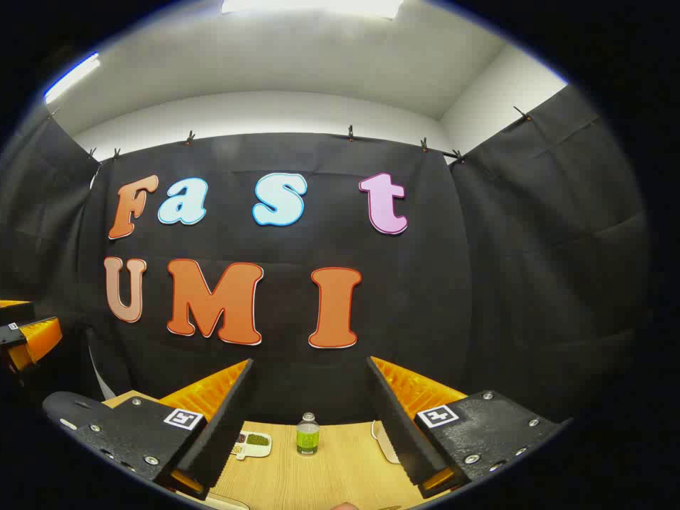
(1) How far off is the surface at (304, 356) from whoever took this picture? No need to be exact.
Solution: The depth is 666 mm.
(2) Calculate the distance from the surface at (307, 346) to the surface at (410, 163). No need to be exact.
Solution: Roughly 994 mm in a straight line.
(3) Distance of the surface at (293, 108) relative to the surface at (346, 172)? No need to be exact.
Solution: I get 1365 mm.
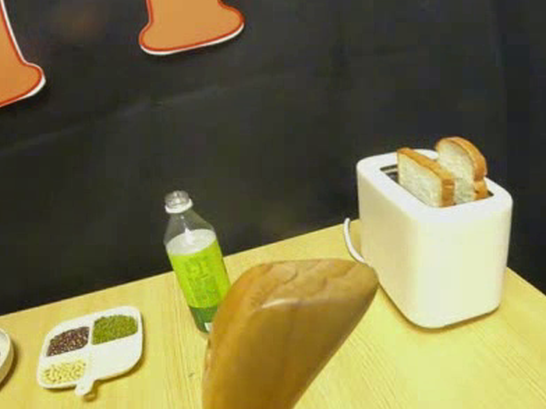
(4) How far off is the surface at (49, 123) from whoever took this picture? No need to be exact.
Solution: The depth is 624 mm.
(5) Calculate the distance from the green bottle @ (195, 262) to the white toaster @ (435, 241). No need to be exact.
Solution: Roughly 262 mm in a straight line.
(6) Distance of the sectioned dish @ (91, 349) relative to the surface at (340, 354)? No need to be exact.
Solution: I get 326 mm.
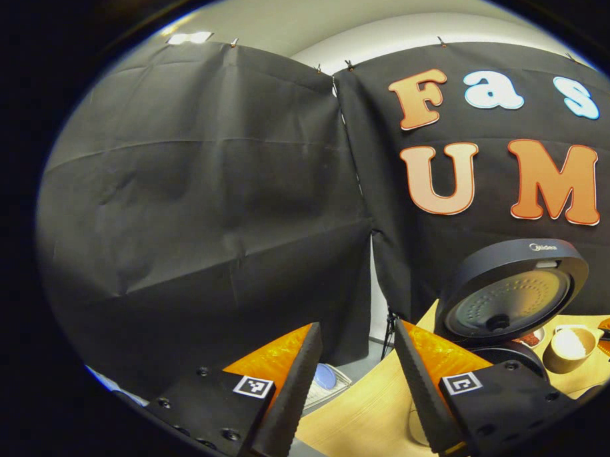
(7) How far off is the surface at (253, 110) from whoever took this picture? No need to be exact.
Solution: The depth is 656 mm.
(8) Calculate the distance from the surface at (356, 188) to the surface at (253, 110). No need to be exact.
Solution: Roughly 631 mm in a straight line.
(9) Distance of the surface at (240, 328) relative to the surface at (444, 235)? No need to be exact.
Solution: I get 850 mm.
